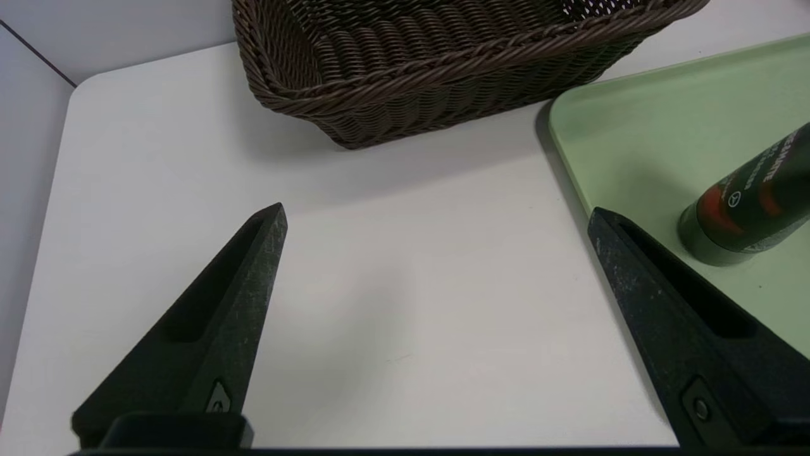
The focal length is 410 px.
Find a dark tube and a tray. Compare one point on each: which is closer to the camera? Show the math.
Dark tube: at (749, 211), depth ≈ 21.4 cm
Tray: at (656, 130), depth ≈ 31.8 cm
Comparison: 21.4 < 31.8
Closer to the camera: dark tube
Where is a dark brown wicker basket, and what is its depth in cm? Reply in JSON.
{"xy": [400, 51], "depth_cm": 36.5}
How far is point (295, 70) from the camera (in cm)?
31.2
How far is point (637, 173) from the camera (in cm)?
30.5
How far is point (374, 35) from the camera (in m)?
0.376
